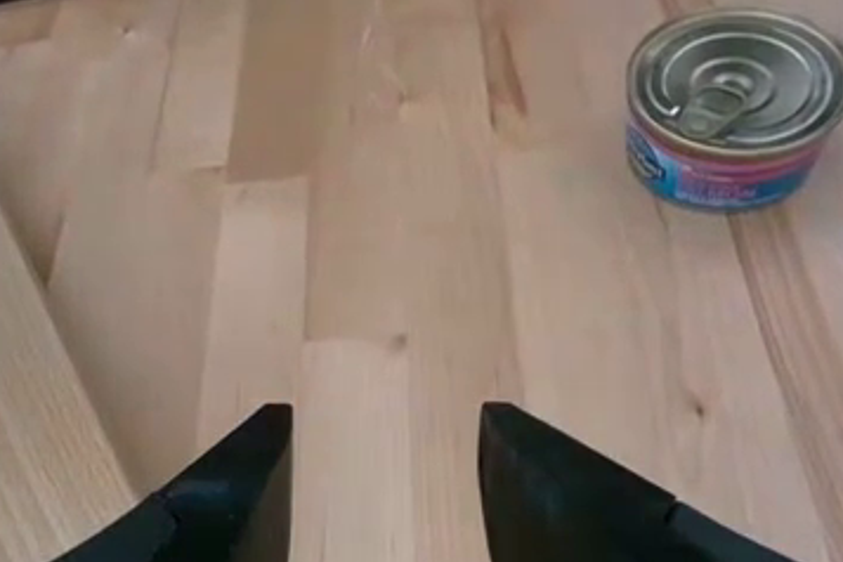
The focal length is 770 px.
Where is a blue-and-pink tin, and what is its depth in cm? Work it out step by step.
Pixel: (742, 107)
Endpoints: (741, 8), (741, 208)
Size in the image = 208 - 8 = 200 px
Real size ≈ 8.7 cm
Distance = focal length * real size / size in the image = 770 * 8.7 / 200 = 33.5 cm
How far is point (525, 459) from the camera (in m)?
0.088
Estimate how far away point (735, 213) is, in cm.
32.6
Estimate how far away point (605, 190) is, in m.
0.348
